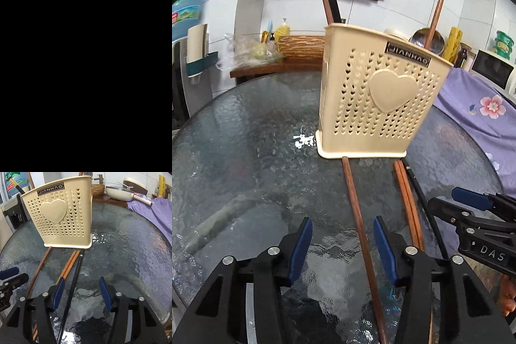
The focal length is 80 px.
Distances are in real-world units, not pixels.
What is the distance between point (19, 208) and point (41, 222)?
74.6 cm

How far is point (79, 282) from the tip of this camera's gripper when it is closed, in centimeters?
2.0

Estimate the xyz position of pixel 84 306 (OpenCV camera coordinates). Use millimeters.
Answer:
(-1, 80, 118)

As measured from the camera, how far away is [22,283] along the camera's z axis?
0.349 feet

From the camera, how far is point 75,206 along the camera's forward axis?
11.6cm

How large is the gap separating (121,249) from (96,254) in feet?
0.21

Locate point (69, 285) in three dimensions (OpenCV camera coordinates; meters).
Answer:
(-0.031, 0.052, 0.141)

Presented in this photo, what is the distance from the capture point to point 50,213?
0.13 metres

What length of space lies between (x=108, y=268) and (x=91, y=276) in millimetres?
40

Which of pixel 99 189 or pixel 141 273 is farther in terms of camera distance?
pixel 99 189

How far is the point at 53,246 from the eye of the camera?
0.668 feet

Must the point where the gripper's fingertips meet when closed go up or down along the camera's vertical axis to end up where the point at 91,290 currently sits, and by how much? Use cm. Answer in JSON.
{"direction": "down", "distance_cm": 2.2}

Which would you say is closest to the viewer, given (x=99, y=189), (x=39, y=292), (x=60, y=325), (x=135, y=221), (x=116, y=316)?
(x=116, y=316)

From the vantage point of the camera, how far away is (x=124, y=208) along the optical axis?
41.7cm

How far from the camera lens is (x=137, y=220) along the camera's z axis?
30.4 cm

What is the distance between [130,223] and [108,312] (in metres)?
0.32

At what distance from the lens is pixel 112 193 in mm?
518

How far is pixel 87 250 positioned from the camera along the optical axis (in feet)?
0.64

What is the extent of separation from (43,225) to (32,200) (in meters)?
0.06

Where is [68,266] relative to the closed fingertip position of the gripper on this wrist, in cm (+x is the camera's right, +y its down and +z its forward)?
(-2.9, -1.9, 3.2)

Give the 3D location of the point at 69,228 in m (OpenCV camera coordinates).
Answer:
(-0.034, -0.061, 0.157)

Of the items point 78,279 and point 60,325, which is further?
point 78,279

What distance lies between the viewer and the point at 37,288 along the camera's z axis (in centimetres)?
13.7

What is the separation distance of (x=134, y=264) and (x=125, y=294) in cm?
7.3

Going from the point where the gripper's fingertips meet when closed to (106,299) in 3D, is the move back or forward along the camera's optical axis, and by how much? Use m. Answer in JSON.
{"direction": "back", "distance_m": 0.052}

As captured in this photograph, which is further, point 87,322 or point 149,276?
point 149,276

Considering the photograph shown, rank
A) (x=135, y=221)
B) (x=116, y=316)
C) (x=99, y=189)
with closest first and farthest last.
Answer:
1. (x=116, y=316)
2. (x=135, y=221)
3. (x=99, y=189)
